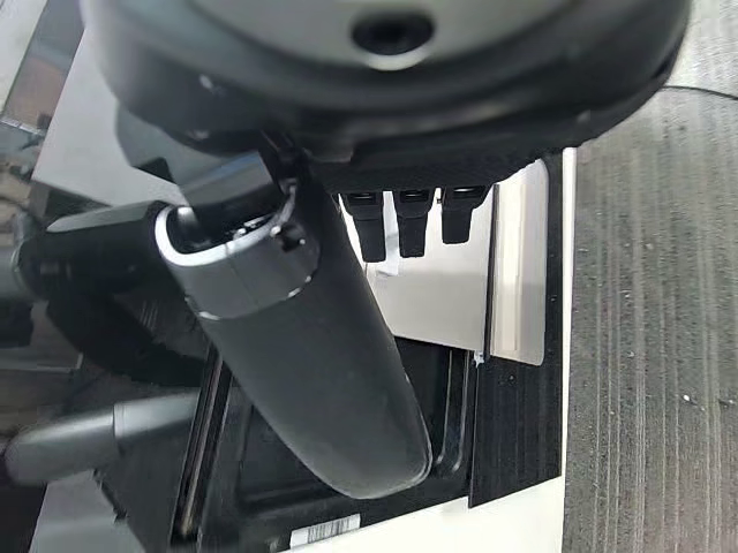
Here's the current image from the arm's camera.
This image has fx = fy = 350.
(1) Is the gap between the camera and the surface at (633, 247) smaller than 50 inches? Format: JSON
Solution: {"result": true}
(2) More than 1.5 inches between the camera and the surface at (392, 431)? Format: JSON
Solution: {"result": true}
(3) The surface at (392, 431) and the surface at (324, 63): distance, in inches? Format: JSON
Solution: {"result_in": 2.9}
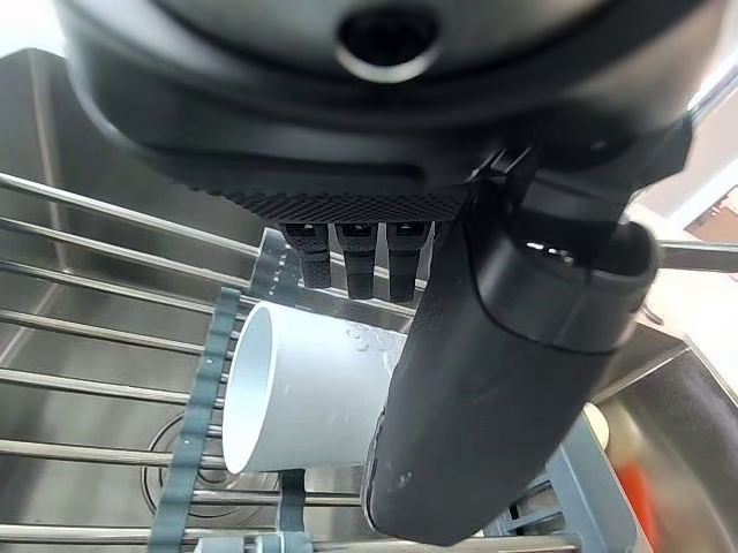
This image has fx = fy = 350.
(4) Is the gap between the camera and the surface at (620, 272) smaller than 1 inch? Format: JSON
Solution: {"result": false}
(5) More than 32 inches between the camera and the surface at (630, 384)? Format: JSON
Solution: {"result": false}
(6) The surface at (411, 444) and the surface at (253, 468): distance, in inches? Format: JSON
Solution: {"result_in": 3.8}
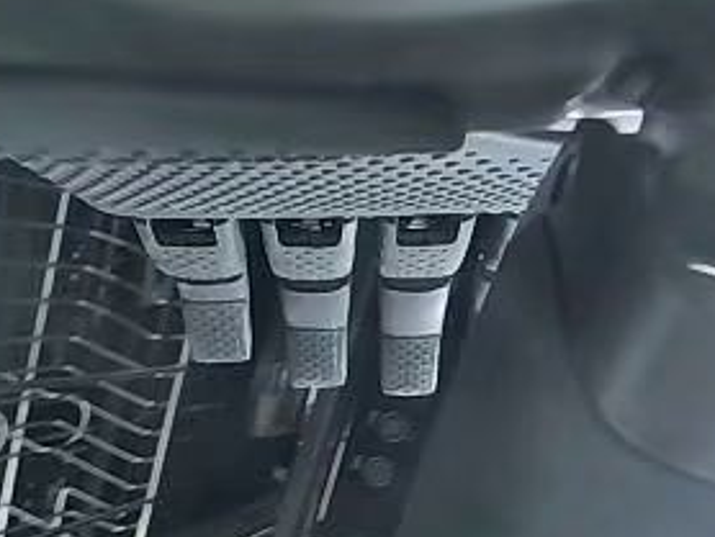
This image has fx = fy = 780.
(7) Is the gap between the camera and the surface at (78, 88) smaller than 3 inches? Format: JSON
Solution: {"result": true}
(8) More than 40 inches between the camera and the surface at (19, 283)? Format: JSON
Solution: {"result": false}
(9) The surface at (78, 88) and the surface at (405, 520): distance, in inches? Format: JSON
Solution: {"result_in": 2.0}
